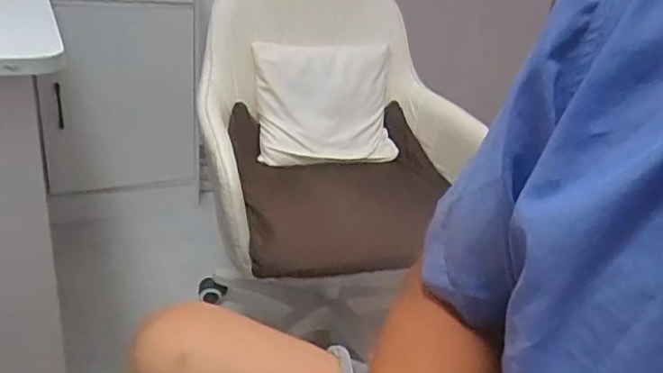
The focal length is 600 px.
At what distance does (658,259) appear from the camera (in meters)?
0.238

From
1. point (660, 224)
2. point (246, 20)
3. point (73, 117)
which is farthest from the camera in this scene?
point (73, 117)

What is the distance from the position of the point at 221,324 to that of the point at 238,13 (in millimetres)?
683

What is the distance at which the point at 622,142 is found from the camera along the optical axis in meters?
0.257

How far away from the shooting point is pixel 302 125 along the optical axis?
47.48 inches

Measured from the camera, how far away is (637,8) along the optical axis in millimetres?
250

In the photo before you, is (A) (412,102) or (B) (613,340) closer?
(B) (613,340)

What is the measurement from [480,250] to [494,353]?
7.4cm

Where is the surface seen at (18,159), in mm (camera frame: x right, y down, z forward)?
(-298, -26, 570)

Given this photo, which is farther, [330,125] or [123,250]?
[123,250]

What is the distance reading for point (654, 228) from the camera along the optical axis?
9.50 inches

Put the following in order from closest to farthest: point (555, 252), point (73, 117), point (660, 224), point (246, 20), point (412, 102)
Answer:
point (660, 224)
point (555, 252)
point (246, 20)
point (412, 102)
point (73, 117)

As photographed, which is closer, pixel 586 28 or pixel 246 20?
pixel 586 28

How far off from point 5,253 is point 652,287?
0.641 m

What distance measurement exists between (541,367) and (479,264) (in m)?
0.079

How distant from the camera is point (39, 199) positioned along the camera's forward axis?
0.621 meters

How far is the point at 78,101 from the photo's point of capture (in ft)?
5.180

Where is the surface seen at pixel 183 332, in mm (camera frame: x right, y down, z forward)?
(-139, 137, 563)

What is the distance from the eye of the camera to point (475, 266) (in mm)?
357

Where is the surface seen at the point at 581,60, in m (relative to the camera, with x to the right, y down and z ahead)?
(0.114, -0.057, 0.274)

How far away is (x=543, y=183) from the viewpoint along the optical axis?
0.281 m

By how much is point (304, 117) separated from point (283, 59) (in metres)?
0.127

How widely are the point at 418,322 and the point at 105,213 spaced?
1.436 m
